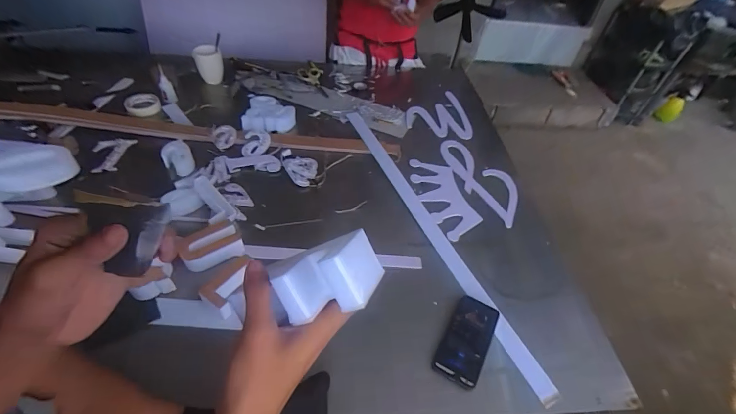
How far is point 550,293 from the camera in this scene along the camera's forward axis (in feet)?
2.422

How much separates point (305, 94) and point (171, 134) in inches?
17.69

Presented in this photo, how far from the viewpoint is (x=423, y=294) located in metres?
0.705

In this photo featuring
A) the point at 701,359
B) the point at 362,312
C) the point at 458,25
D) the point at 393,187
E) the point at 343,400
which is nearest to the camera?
the point at 343,400

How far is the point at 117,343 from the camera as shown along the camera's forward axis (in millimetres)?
582

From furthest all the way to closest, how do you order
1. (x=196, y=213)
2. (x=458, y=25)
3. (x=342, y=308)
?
(x=458, y=25)
(x=196, y=213)
(x=342, y=308)

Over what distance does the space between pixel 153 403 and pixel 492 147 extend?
3.461ft

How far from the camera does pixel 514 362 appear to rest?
24.75 inches

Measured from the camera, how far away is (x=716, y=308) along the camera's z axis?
1.705 metres

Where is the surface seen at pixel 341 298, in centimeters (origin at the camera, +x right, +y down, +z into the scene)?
(-1.8, 6.4, 24.7)

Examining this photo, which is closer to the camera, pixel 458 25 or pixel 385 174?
pixel 385 174

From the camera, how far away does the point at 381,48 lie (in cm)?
131.4

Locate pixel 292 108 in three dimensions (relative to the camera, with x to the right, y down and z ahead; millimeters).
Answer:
(-231, -302, 1077)

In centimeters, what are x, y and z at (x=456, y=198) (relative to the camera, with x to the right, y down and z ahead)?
(23.1, -2.3, 91.5)

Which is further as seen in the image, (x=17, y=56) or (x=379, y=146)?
(x=17, y=56)

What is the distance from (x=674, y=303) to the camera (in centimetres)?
165.6

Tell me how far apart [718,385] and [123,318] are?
2.099m

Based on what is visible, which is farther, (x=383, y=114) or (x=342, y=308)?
(x=383, y=114)

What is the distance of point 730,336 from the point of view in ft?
5.267

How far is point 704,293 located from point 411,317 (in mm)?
1930

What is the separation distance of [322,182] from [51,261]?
69.5 cm

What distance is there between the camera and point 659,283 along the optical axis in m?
1.707

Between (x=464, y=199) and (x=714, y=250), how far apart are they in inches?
79.31
